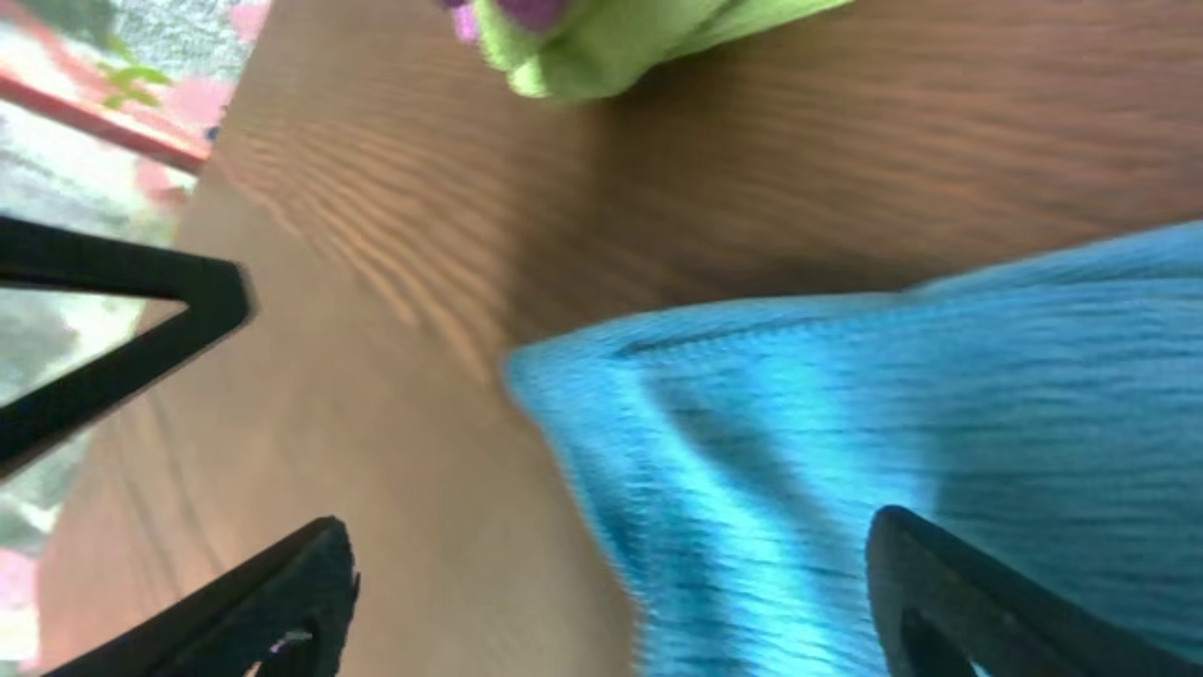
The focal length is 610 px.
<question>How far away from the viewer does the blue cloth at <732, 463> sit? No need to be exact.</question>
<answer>143 mm</answer>
